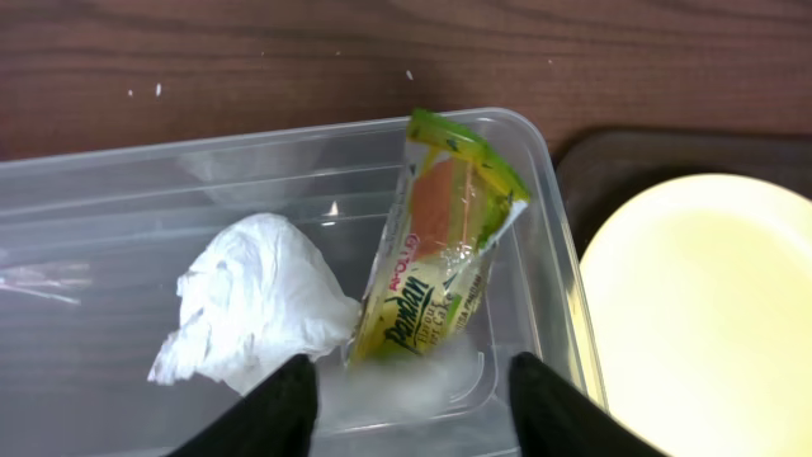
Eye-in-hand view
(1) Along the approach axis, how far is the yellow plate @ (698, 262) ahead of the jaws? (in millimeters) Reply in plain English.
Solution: The along-axis distance from the fingertips to the yellow plate @ (698, 262) works out to 139 millimeters.
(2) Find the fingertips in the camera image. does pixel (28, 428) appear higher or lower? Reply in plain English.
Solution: In the camera image, pixel (28, 428) appears lower than the fingertips.
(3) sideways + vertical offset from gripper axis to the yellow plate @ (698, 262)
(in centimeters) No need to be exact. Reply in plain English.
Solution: The sideways and vertical offset from the gripper's axis to the yellow plate @ (698, 262) is 17 centimeters to the right and 5 centimeters down.
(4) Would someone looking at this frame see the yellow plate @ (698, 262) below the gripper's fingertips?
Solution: No.
